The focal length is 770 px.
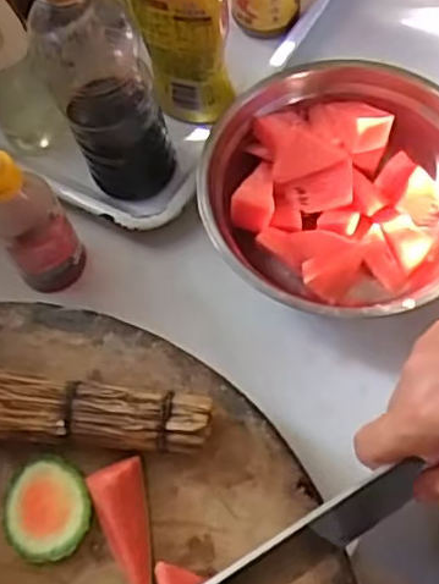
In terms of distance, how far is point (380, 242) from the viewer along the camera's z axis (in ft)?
2.036

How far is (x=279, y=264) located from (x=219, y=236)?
2.90 inches

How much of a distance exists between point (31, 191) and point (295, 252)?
20.9 centimetres

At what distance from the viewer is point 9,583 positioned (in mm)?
484

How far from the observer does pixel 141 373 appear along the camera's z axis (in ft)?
1.710

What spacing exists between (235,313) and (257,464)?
164 millimetres

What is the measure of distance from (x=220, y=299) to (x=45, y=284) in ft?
0.472

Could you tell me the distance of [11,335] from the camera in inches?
21.21

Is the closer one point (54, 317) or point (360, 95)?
point (54, 317)

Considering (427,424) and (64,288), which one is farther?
(64,288)

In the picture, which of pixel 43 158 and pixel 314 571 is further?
pixel 43 158

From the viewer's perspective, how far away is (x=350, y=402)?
577 mm

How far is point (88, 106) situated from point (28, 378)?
0.207 m

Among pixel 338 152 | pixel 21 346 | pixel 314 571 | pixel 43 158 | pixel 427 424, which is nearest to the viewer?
pixel 427 424

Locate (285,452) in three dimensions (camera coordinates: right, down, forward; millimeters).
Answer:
(42, 100, 490)

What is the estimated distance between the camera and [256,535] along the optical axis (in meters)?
0.474

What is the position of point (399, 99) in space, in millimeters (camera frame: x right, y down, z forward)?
(152, -163, 630)

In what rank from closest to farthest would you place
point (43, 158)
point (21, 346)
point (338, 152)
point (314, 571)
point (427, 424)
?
point (427, 424) → point (314, 571) → point (21, 346) → point (338, 152) → point (43, 158)

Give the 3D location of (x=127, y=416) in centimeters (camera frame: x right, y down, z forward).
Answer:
(-5.5, 7.4, 47.2)

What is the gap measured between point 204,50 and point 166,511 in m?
0.354

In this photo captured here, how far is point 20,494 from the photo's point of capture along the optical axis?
49.5 cm

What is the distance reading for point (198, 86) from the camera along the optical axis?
26.01 inches

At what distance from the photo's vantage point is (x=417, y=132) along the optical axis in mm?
628
